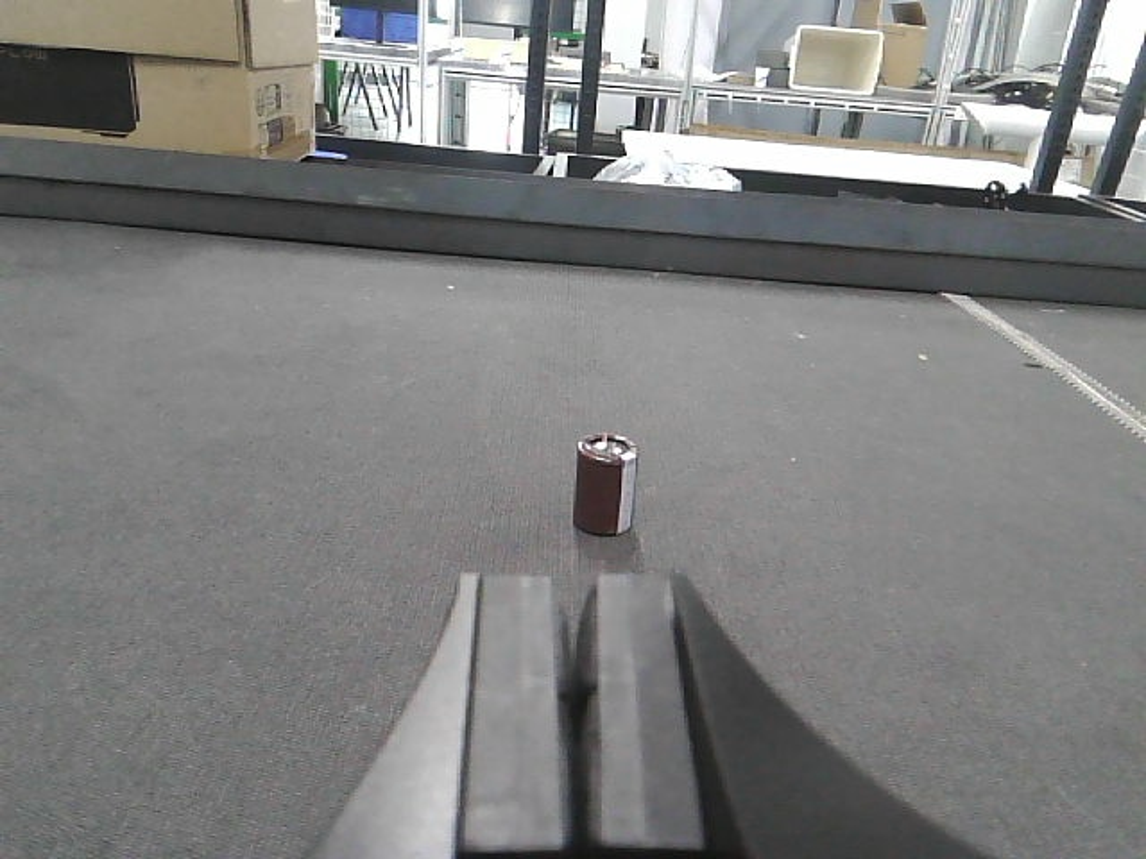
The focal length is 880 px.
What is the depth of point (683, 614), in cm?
10.3
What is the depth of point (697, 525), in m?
0.442
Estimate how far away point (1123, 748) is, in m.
0.322
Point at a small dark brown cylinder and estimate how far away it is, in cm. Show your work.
Position in the image: (606, 487)
Opposite edges: (602, 536), (608, 434)
Size in pixels = √((608 - 602)² + (536 - 434)²) = 102 px
Real size ≈ 4.9 cm
Depth = focal length × real size / size in pixels = 880 × 4.9 / 102 = 42.3 cm
